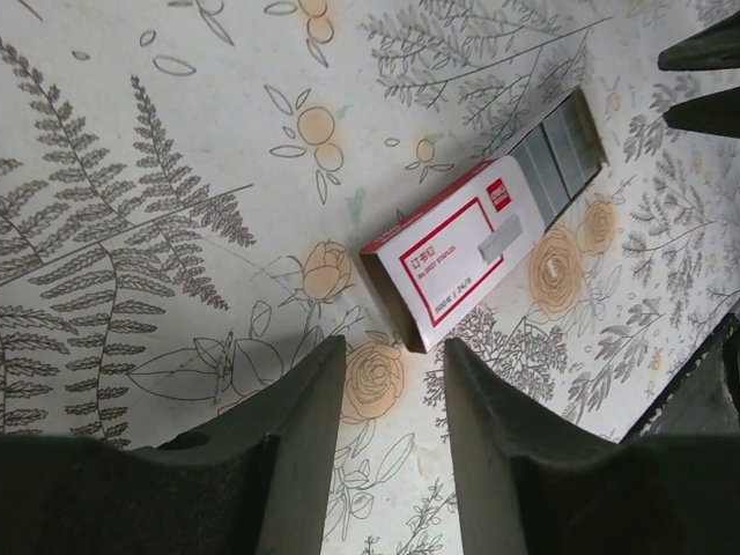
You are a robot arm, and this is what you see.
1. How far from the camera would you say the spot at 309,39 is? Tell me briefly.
14.9 centimetres from the camera.
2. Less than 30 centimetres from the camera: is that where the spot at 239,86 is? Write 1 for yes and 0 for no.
1
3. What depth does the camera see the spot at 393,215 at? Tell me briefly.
About 16.8 centimetres from the camera.
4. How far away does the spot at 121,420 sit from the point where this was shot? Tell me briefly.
Roughly 12.4 centimetres.
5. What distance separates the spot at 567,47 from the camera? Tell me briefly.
Estimated at 21.9 centimetres.
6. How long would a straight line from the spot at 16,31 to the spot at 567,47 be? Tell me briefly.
Approximately 20.4 centimetres.
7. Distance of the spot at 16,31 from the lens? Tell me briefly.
11.1 centimetres or so.
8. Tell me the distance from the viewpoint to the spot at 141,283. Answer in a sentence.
I'd estimate 12.6 centimetres.
